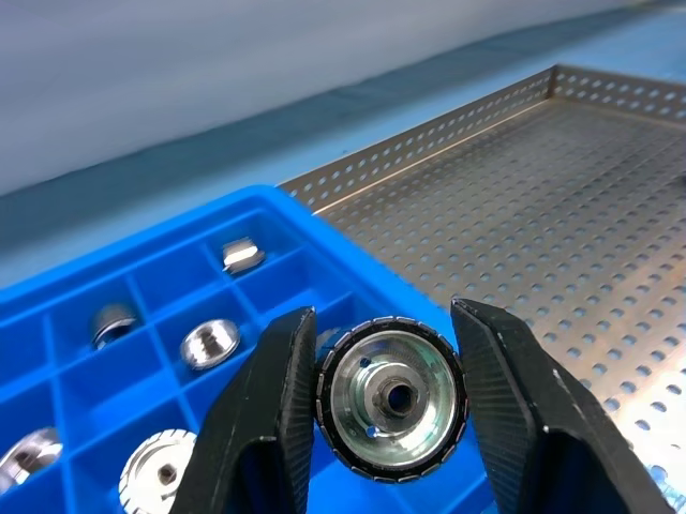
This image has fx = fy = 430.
* **distance from camera to the spot at (213,350):** 9 inches
* **the spot at (295,222) / the spot at (518,479) distance:** 9 inches
* **camera proximity the spot at (375,293) vs the spot at (508,487):** the spot at (508,487)
* **depth to the spot at (295,222):** 10 inches
* **the spot at (480,412) camera depth:** 3 inches
* **Euclidean distance the spot at (213,350) to the spot at (480,412):** 7 inches
* **lens-to-spot at (364,467) distance:** 3 inches
